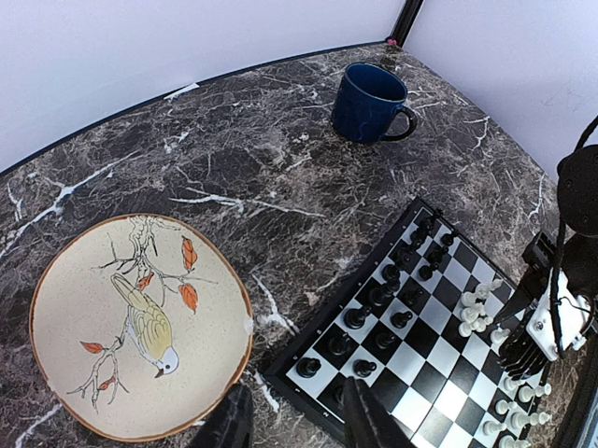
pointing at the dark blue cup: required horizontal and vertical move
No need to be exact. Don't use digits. Right nine centimetres and up seven centimetres
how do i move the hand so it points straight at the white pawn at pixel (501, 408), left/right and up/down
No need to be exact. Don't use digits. Right twenty-one centimetres and down eighteen centimetres
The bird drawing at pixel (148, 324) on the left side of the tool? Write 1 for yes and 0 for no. 1
